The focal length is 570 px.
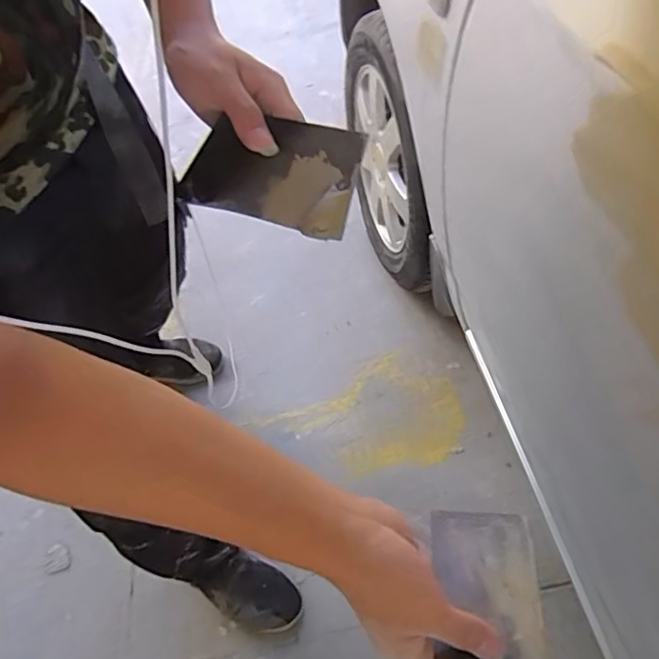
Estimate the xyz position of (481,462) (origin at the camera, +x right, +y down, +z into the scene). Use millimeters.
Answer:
(292, 252, 1110)

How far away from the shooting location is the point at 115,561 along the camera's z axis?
104.6cm

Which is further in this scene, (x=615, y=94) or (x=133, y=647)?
(x=133, y=647)

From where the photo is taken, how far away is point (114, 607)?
3.270 ft

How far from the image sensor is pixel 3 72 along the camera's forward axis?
25.5 cm

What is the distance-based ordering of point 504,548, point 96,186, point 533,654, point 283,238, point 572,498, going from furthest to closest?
point 283,238 → point 572,498 → point 96,186 → point 504,548 → point 533,654

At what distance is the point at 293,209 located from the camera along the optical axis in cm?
37.7

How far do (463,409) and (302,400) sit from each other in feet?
1.092

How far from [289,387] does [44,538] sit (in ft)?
1.748

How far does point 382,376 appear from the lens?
1238 mm

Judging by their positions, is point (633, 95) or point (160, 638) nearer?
point (633, 95)

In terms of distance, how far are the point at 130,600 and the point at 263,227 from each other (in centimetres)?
84.8

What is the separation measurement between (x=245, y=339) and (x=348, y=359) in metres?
0.234

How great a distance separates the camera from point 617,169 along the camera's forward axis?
398 millimetres

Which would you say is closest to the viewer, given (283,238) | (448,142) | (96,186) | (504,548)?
(504,548)

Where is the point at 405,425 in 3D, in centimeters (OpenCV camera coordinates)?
(15.6, 19.3, 118.0)

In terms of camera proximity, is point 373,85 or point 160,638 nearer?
point 160,638

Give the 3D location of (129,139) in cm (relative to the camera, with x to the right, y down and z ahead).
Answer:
(-20.7, -19.8, 57.3)

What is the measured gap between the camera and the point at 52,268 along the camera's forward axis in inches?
19.88

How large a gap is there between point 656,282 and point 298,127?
26.4 centimetres

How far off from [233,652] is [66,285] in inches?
27.83

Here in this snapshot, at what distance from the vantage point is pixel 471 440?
3.726 feet

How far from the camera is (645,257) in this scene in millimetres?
386
